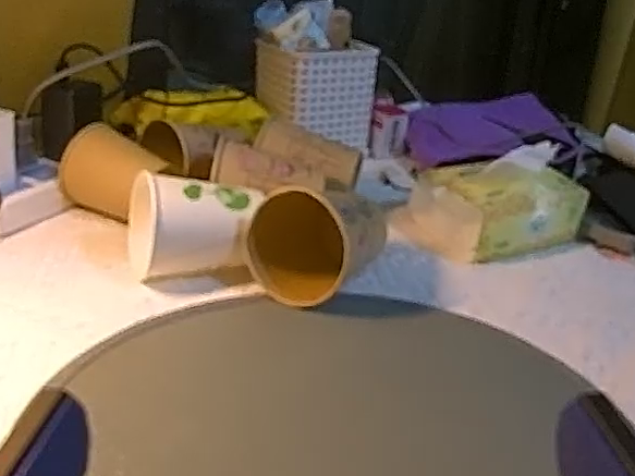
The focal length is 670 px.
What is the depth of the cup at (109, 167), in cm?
52.6
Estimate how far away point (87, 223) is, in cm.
49.9
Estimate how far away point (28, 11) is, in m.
0.494
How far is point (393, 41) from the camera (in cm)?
109.3
